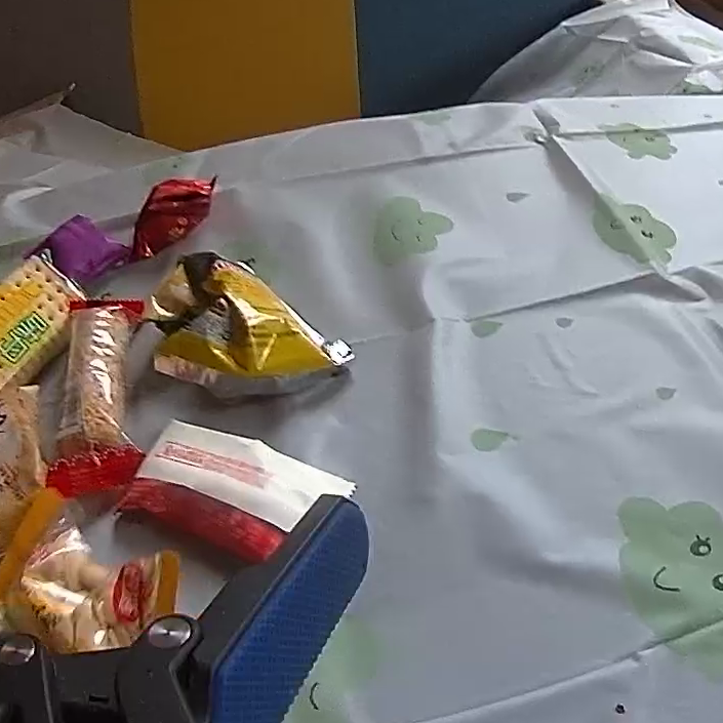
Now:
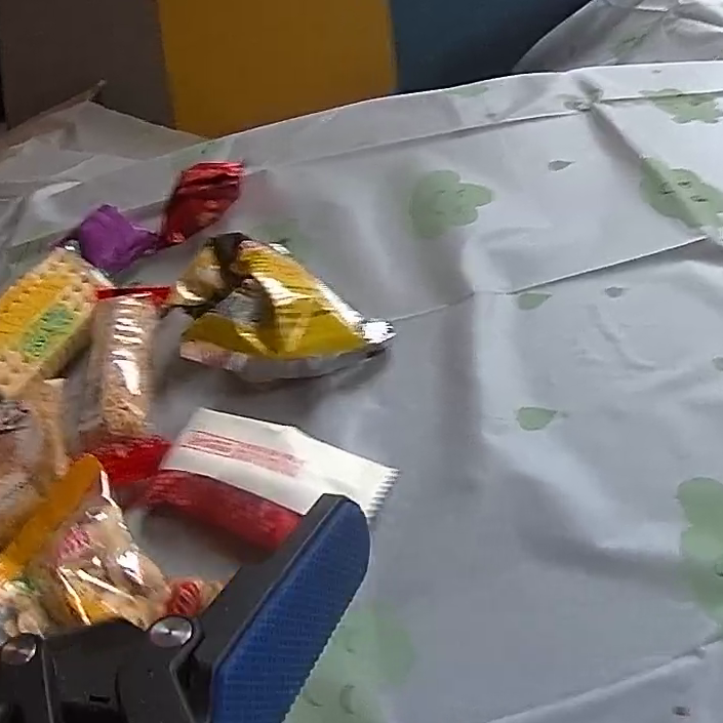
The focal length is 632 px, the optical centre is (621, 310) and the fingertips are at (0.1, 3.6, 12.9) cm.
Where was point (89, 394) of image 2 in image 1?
[66, 402]
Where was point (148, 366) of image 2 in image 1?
[121, 378]
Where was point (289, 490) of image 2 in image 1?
[258, 501]
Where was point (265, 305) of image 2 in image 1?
[236, 324]
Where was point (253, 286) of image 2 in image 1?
[226, 305]
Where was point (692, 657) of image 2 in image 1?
[631, 661]
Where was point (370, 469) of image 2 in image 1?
[334, 483]
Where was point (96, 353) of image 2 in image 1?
[73, 363]
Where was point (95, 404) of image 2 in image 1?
[73, 412]
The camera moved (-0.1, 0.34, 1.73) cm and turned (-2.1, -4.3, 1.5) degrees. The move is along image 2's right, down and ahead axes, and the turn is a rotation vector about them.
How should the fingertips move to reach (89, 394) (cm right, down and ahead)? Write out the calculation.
Same point in image 1: (66, 402)
Lens distortion: too large to triangulate
Depth ≈ 18.6 cm
Right of the camera ≈ -21.5 cm
Down from the camera ≈ 3.4 cm
From the fingertips = (right, down, depth) − fingertips = (-21.5, 3.4, 18.6) − (0.1, 3.6, 12.9) = (-21.6, -0.2, 5.7) cm
Between the fingers? no
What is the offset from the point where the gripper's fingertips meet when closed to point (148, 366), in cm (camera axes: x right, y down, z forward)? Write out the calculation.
Same point in image 1: (121, 378)
Lens distortion: too large to triangulate
Depth ≈ 21.4 cm
Right of the camera ≈ -20.3 cm
Down from the camera ≈ 2.4 cm
From the fingertips = (right, down, depth) − fingertips = (-20.3, 2.4, 21.4) − (0.1, 3.6, 12.9) = (-20.4, -1.2, 8.5) cm
Between the fingers? no
